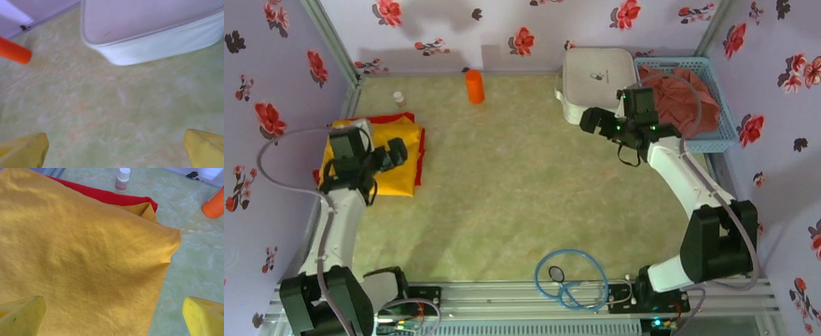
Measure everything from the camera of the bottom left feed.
How far is it, along the gripper's heading, from the fingertips to the orange cylinder located at (214, 203) (m)? Digits only.
0.278
I want to know the distance between the gripper fingertips and the folded golden-yellow t-shirt located at (84, 262). (Unit: m) Digits only.
0.082
Quick one: in the hand's frame, is the orange cylinder located at (214, 203) up or down from the tool line, and how far (m)? Digits only. Use signs: + is down.
-0.014
sideways and vertical correction to aim the gripper at the small white bottle located at (122, 179) (m)? Digits only. Positive means right and down.
(0.017, -0.065)
Compute the lateral displacement of the orange cylinder located at (214, 203) from the center of the fingertips. (Unit: m) Digits only. Count right as positive.
0.240
